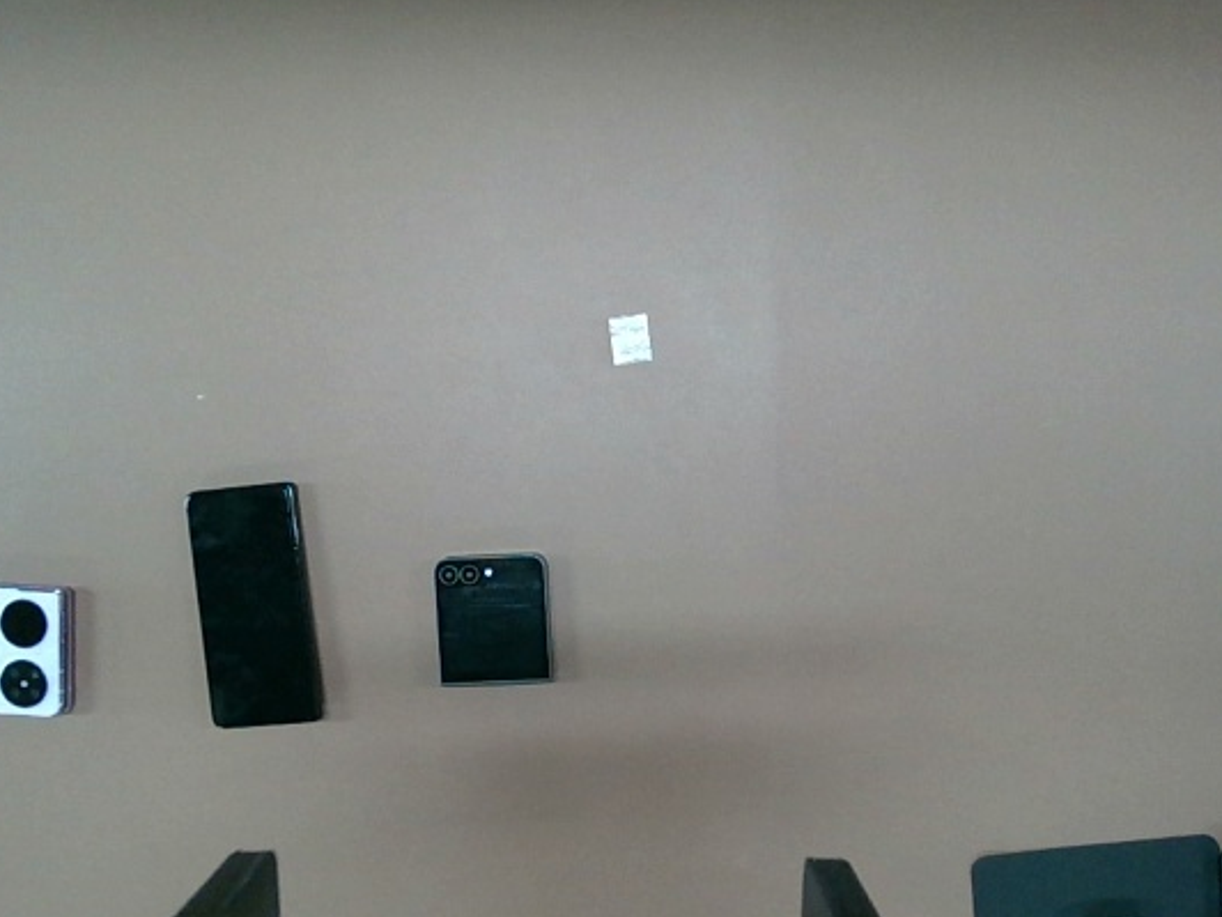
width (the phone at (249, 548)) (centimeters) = 7.2
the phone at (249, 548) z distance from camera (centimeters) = 57.3
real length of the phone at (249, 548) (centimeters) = 15.4
